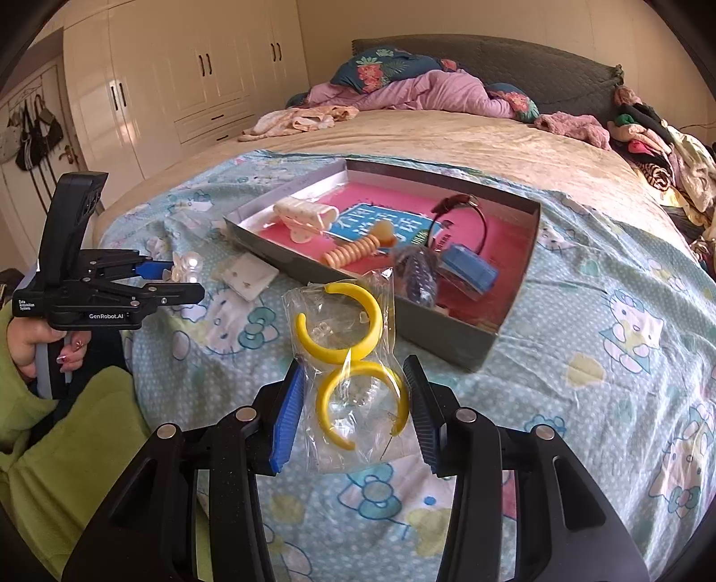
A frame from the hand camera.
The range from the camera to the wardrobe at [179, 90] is 1368 mm.
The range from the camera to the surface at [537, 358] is 159 mm.
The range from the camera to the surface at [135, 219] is 471 mm.
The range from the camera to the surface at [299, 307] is 120 mm.
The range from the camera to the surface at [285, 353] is 199 mm.
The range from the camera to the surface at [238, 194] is 441 mm.
